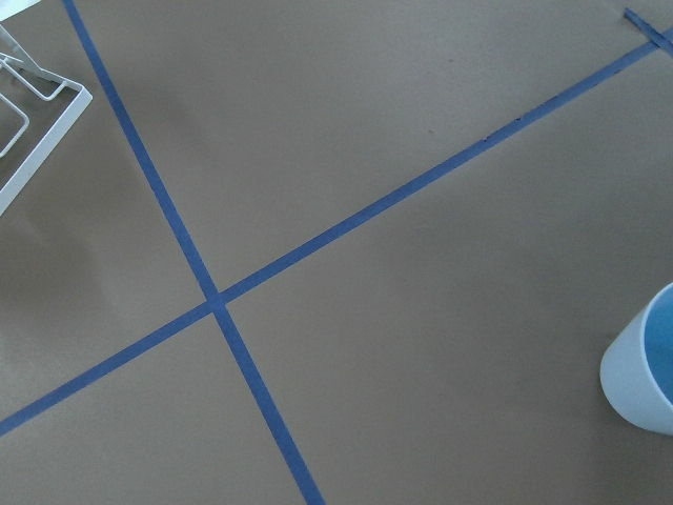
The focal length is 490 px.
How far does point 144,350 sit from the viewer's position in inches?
13.57

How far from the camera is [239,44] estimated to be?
17.36 inches

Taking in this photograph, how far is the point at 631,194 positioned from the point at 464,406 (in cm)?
19.0

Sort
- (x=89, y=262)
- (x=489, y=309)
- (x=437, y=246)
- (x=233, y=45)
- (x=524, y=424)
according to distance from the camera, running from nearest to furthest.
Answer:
(x=524, y=424) < (x=489, y=309) < (x=437, y=246) < (x=89, y=262) < (x=233, y=45)

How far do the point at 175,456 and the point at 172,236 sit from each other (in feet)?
0.518

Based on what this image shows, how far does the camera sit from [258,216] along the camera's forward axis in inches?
14.68

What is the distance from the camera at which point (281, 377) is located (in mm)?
326

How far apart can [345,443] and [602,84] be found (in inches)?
12.89

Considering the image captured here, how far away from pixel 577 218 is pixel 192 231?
28.0 centimetres

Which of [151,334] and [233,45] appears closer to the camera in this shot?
[151,334]

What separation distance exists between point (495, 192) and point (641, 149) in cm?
11.0

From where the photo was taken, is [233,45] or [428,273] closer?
[428,273]

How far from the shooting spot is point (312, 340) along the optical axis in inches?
13.08

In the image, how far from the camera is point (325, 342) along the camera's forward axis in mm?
330

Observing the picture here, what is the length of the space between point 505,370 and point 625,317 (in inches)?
3.33

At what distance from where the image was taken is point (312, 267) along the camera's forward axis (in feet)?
1.154

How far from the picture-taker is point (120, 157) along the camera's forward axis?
411mm

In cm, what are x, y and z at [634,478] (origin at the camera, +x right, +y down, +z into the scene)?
(17.0, 12.8, 27.8)

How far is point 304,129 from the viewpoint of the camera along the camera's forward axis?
0.397m

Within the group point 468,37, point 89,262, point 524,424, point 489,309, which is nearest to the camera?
point 524,424

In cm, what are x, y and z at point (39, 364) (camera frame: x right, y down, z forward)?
(-21.4, 7.9, 35.1)

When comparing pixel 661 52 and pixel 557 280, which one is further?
pixel 661 52

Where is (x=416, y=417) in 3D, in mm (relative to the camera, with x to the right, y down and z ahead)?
(50, 101, 306)
